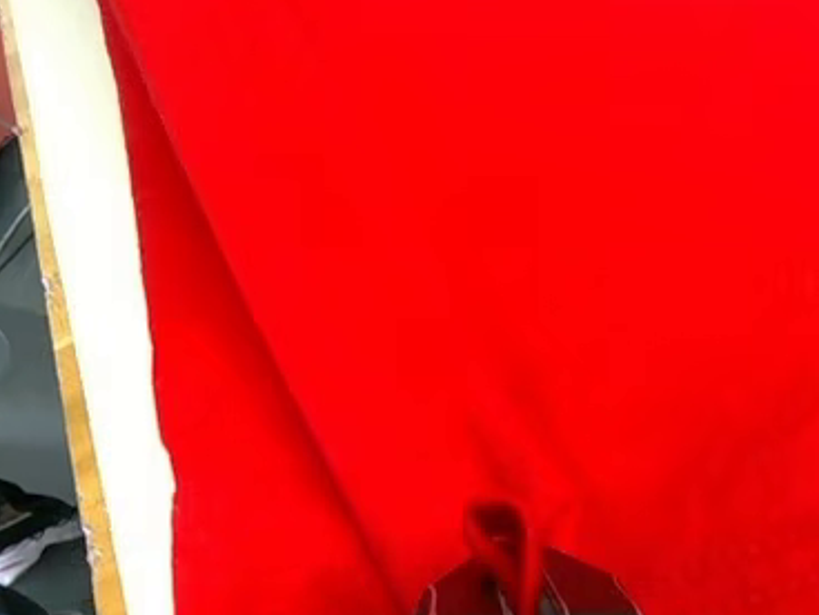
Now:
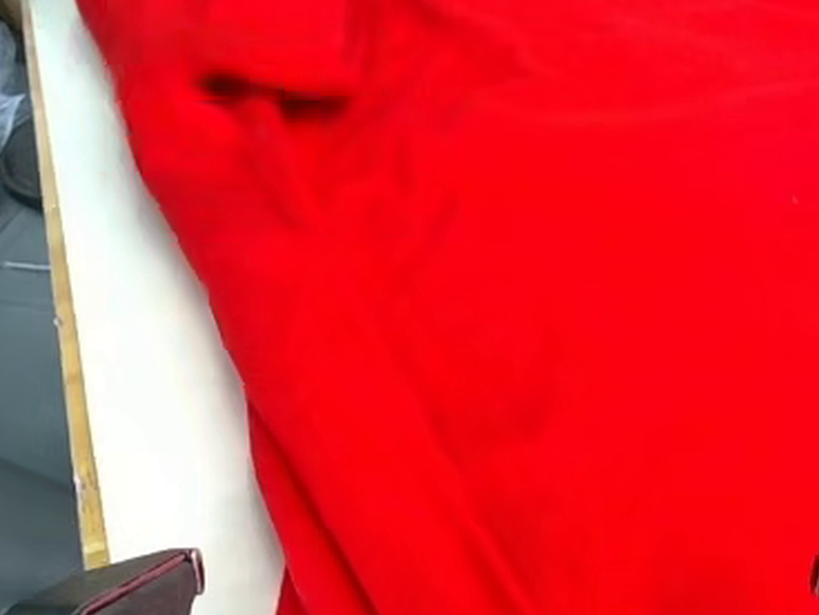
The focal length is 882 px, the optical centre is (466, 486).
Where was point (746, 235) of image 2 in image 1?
out of view
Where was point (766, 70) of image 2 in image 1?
out of view
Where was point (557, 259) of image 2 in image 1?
out of view
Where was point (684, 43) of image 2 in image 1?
out of view
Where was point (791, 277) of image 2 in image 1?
out of view
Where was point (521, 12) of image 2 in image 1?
out of view
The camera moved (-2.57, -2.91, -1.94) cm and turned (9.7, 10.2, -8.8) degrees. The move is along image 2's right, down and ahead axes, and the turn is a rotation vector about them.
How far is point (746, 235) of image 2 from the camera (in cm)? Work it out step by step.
Same point in image 1: out of view, so can't triangulate
Depth by eye ≈ 20.7 cm
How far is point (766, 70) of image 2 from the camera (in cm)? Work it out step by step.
Same point in image 1: out of view, so can't triangulate
Depth by eye ≈ 25.7 cm
